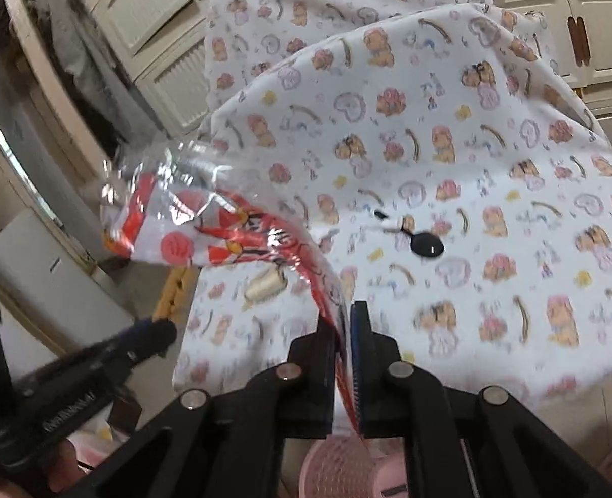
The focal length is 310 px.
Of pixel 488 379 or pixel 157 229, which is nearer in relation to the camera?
pixel 157 229

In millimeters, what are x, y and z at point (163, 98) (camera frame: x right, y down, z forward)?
(-349, -345, 613)

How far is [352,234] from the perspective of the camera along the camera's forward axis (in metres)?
0.368

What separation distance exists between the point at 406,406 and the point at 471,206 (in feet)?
0.944

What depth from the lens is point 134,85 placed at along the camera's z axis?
1.956 ft

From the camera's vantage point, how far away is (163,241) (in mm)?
95

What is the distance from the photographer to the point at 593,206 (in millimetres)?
203

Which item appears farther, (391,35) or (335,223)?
(335,223)

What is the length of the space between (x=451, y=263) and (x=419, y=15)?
0.244m

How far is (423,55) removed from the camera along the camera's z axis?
241mm

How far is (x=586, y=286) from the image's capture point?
0.554 feet

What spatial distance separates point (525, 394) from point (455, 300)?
0.103 meters

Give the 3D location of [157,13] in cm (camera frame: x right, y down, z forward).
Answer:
(-33.0, -47.5, 44.9)

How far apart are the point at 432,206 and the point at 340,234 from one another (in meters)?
0.116

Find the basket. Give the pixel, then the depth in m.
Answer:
(343,485), 0.425 m

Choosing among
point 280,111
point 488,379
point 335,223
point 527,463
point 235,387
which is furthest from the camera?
point 335,223

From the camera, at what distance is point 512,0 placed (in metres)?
0.327

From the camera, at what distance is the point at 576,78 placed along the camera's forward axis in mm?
374
